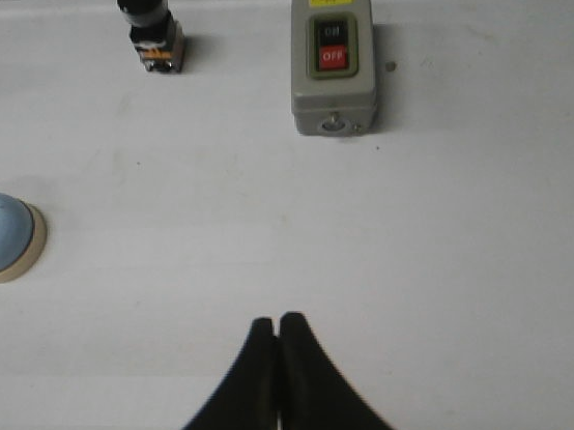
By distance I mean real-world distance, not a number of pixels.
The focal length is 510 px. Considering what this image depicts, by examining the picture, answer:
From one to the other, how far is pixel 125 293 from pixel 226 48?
0.721 ft

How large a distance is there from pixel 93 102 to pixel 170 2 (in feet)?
0.39

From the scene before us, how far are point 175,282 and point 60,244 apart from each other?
93 millimetres

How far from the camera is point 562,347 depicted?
315mm

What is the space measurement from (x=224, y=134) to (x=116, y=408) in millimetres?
209

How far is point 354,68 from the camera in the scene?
34.8 cm

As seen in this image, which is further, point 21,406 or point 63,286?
point 63,286

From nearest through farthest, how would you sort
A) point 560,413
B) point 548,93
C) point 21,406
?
point 560,413 < point 21,406 < point 548,93

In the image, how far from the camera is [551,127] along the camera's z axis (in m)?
0.38

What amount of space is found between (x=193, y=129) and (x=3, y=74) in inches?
7.16

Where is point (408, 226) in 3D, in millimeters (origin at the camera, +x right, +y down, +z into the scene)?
(84, 8, 355)

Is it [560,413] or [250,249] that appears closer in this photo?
[560,413]

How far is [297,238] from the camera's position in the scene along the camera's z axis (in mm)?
358

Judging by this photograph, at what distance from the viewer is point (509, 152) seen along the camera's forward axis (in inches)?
14.67

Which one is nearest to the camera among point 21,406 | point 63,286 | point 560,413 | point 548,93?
point 560,413

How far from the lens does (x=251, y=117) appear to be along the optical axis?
1.320ft

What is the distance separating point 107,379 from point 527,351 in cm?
26.3

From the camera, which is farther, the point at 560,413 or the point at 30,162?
the point at 30,162

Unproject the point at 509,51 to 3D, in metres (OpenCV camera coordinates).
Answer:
(0.174, -0.129, 0.409)

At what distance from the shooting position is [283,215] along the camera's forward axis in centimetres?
36.6

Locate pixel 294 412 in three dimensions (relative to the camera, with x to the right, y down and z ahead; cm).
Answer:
(0.1, 3.0, 7.9)

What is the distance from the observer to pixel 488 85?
0.40 meters

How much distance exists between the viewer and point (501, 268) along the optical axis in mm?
338
